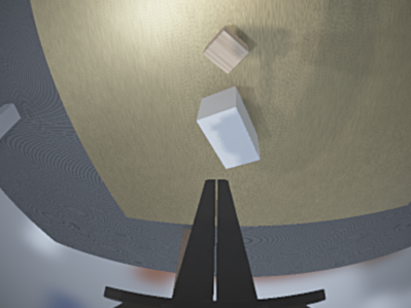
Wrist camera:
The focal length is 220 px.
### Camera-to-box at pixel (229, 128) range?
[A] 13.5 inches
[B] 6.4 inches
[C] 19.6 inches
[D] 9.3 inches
A

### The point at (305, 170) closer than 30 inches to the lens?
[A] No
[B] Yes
B

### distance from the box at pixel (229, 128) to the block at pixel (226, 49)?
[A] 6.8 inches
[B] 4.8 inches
B

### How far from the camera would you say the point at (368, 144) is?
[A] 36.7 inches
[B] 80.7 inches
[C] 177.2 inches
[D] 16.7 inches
D

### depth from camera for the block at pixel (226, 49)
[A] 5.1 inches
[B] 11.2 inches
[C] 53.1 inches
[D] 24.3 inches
B

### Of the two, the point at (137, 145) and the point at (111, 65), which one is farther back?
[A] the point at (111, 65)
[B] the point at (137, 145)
B

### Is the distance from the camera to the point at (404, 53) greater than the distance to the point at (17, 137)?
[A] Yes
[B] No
B

